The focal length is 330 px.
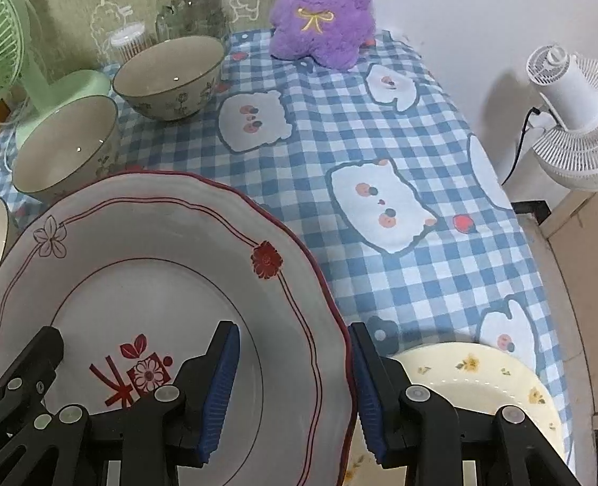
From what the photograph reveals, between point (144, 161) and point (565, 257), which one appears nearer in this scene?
point (144, 161)

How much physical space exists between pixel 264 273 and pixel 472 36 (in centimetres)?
62.7

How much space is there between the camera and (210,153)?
0.32 meters

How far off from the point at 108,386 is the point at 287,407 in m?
0.08

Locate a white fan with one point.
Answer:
(580, 118)

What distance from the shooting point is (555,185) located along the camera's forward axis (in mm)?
967

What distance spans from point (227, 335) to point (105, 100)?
0.29 meters

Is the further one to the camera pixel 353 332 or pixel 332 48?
pixel 332 48

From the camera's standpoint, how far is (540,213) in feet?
3.66

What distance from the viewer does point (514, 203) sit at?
1.08m

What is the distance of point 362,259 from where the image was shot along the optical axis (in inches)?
10.20

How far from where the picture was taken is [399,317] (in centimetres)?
23.7

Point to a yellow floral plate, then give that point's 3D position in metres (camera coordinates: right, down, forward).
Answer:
(468,394), at (0.106, 0.093, 0.168)

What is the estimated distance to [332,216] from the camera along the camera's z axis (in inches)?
10.98

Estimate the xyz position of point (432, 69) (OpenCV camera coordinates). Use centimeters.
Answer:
(26.0, -33.8, 53.5)

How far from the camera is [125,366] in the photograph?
12.2cm

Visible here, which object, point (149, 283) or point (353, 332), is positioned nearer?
point (353, 332)

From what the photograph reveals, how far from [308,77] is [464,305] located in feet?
1.04

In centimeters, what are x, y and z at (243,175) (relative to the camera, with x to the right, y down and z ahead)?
(-5.2, -6.4, 30.1)
